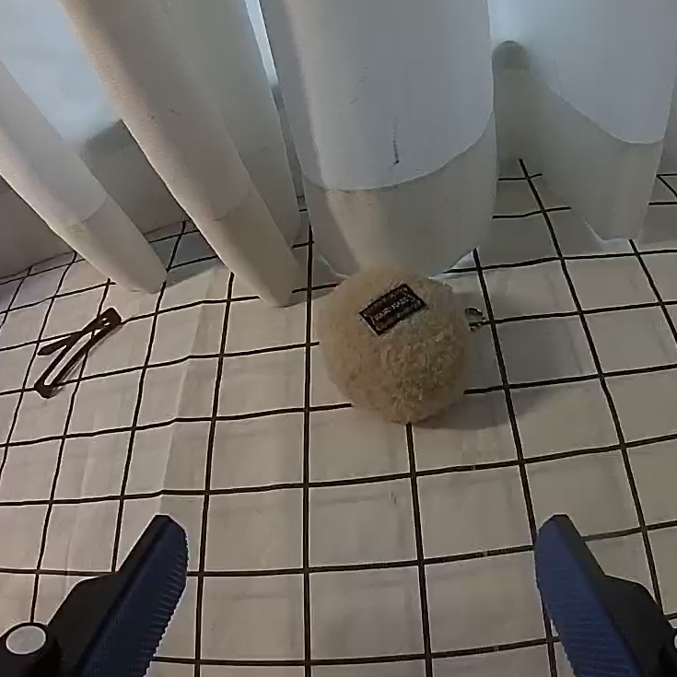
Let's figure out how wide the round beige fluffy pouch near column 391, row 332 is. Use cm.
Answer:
6.6 centimeters
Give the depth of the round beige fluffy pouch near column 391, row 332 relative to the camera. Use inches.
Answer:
9.3 inches
